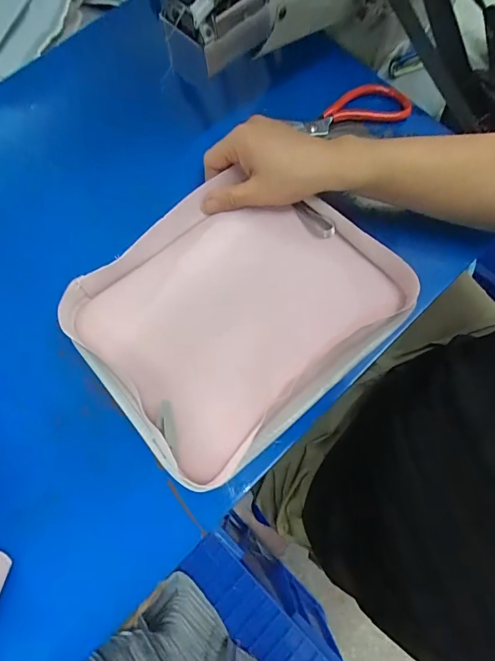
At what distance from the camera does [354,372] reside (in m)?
0.374

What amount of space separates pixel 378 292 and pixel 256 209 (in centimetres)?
14.9

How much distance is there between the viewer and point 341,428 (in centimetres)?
49.4

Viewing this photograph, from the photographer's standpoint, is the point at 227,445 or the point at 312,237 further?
the point at 312,237

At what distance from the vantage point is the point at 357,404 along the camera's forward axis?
1.619 feet

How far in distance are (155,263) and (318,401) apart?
0.215 meters

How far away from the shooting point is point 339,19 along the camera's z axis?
1.515 ft

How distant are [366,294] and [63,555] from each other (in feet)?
1.206

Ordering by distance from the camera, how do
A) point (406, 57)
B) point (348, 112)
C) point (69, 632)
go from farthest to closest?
1. point (406, 57)
2. point (348, 112)
3. point (69, 632)

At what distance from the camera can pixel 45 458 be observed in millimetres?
394

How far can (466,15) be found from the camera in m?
0.551

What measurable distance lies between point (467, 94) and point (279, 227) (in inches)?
12.08

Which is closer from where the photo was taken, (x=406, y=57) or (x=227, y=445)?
(x=227, y=445)

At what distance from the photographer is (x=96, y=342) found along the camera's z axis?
1.230ft

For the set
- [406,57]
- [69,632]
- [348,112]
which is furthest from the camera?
[406,57]

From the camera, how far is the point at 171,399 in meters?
0.364

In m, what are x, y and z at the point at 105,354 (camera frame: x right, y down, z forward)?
(-0.136, 0.023, 0.372)

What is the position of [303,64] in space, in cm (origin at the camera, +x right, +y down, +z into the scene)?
(7.1, -33.5, 49.0)

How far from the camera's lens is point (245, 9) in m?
0.351

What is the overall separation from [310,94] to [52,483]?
0.601 metres

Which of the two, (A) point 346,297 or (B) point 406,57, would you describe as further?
(B) point 406,57

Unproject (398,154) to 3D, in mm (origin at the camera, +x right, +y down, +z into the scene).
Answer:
(139, -162, 359)

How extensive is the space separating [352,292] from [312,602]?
887 millimetres
